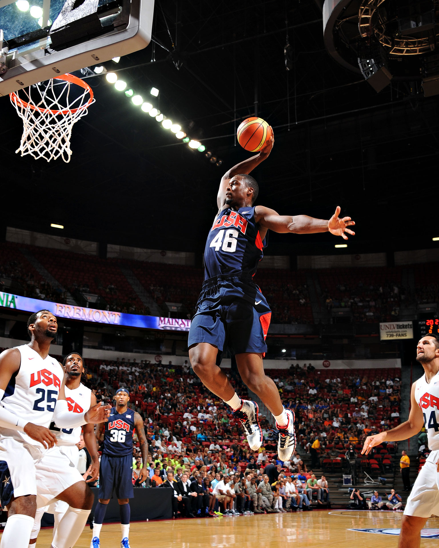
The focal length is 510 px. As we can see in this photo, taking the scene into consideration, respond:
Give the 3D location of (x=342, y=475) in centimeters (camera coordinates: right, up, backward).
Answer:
(465, -759, -1934)

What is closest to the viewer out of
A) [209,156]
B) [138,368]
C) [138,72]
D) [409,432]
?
[409,432]

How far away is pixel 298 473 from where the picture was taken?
18172 mm

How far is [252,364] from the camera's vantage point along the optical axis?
169 inches

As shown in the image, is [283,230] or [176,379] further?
[176,379]

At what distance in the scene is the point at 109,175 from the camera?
23875 mm

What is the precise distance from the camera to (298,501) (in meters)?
16.4

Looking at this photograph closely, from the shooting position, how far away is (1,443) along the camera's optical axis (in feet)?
14.1

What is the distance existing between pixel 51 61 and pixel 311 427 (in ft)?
67.0

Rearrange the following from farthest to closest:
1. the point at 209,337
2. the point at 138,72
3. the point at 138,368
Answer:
the point at 138,368
the point at 138,72
the point at 209,337

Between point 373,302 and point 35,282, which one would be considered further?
point 373,302

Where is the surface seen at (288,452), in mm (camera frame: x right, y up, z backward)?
(660, -1706, -4906)

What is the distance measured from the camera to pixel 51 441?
4.00 metres

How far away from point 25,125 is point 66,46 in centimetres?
372

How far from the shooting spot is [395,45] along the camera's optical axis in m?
8.27

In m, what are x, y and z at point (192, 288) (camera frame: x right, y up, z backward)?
(-1.50, -0.83, -28.50)

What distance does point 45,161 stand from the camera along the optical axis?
69.5 feet

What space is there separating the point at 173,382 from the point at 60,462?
1952 cm

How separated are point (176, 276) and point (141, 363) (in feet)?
18.3

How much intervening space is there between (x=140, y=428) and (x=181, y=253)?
22.2 meters

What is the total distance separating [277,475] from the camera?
1656 centimetres

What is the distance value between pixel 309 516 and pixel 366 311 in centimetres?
1606

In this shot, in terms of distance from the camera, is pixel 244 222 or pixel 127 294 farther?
pixel 127 294
